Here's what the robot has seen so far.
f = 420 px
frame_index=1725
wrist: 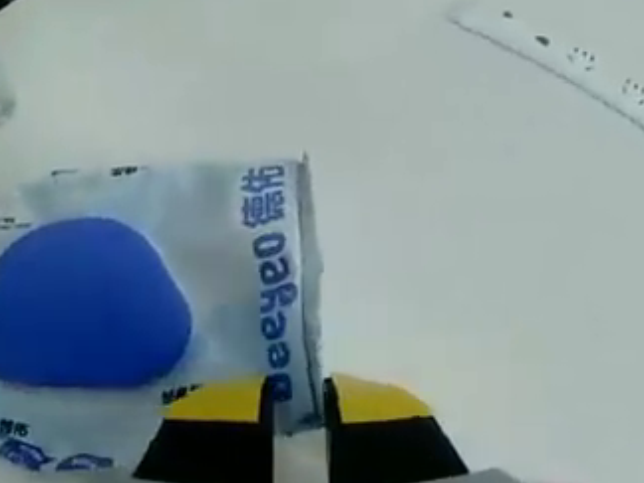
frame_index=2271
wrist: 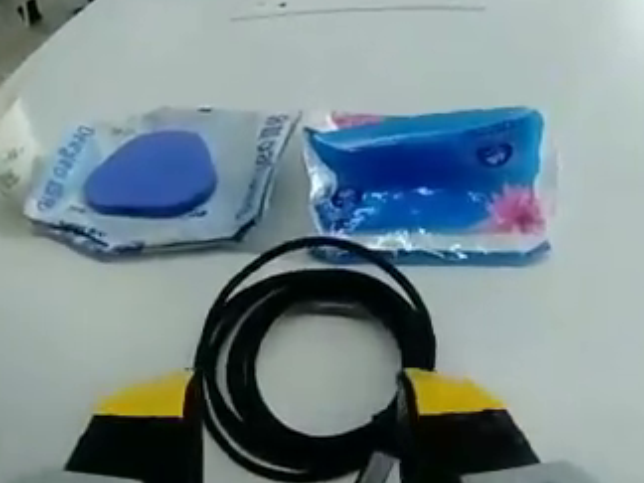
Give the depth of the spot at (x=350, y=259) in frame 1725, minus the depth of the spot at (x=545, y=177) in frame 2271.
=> -48 millimeters
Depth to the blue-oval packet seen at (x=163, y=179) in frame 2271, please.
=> 263 millimeters
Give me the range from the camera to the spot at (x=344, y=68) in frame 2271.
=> 323 millimeters
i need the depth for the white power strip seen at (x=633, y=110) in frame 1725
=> 194 millimeters
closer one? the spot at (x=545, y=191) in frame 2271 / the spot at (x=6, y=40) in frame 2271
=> the spot at (x=545, y=191) in frame 2271
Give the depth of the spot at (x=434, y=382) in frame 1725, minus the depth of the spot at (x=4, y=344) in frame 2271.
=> -84 millimeters
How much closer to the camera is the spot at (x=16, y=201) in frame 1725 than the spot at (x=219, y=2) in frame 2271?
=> 314 millimeters
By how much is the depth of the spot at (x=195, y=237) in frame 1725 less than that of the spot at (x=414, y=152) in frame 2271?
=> 59 millimeters
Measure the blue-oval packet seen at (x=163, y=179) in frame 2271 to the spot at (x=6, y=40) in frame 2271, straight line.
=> 4972 millimeters
